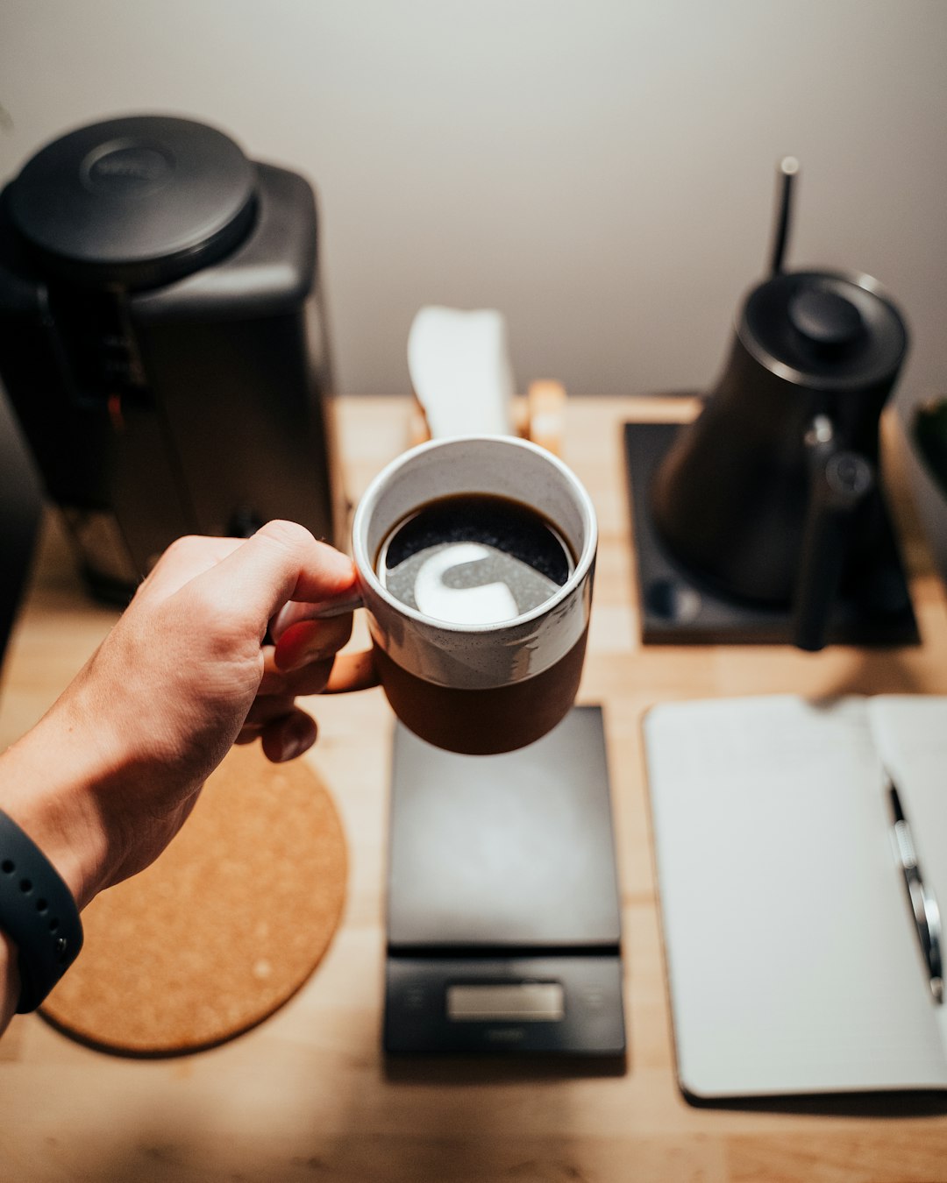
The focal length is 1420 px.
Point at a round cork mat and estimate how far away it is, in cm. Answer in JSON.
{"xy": [212, 917], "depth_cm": 69.1}
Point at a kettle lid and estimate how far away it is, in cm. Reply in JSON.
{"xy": [824, 329], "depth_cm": 68.9}
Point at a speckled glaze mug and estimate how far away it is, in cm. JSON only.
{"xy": [469, 655], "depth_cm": 49.3}
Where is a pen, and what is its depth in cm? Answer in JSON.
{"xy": [919, 898], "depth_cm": 68.8}
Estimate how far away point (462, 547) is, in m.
0.541
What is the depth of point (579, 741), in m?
0.741
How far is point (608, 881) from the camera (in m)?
0.701
